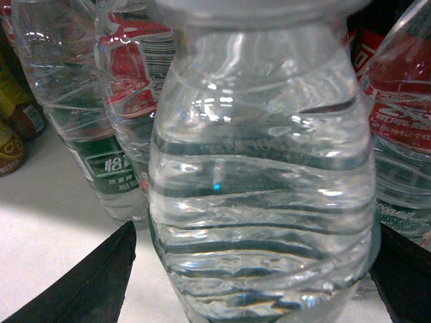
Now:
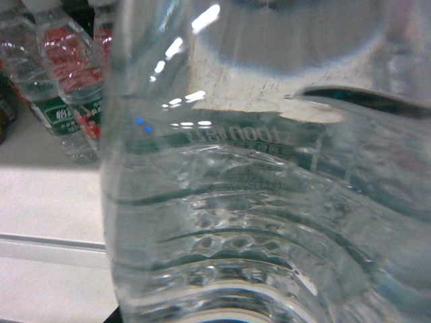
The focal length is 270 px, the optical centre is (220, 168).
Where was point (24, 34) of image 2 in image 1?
[69, 18]
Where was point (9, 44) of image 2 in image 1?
[39, 33]
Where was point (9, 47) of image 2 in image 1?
[38, 38]
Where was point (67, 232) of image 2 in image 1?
out of view
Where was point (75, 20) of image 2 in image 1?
out of view
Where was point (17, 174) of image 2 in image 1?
[32, 228]
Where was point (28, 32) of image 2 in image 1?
[77, 14]
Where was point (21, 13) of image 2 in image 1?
out of view
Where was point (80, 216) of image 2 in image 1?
out of view
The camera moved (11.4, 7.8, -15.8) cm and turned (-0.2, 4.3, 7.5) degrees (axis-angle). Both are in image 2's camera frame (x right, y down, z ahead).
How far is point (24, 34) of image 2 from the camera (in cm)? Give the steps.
Same point in image 1: (69, 18)
Lens distortion: small
With the camera's turn undone = (69, 18) rotated by (0.2, -4.3, -7.5) degrees = (21, 33)
Shift in x = 21 - 24 = -3 px, too small to triangulate
Estimated depth ≈ 29.7 cm
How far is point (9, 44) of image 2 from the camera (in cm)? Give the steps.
Same point in image 1: (39, 33)
Lens distortion: small
With the camera's turn undone = (39, 33) rotated by (0.2, -4.3, -7.5) degrees = (-10, 52)
Shift in x = -10 - 9 = -19 px
Pixels from centre = -10 - 220 = -230 px
Depth = (focal length × move right - pixels from centre × move ahead) / shift = (270 × 11.4 - (-230) × (-15.8)) / (-19) = (3078 - 3634) / (-19) = -556 / (-19) = 29.3 cm
